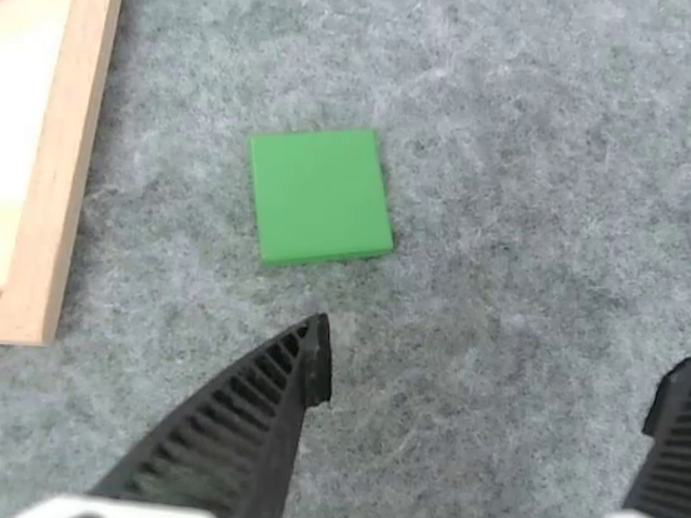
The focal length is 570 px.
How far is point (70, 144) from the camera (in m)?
0.148
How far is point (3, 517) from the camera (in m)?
0.132
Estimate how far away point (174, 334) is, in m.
0.148
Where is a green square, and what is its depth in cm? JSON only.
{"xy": [322, 194], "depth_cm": 15.6}
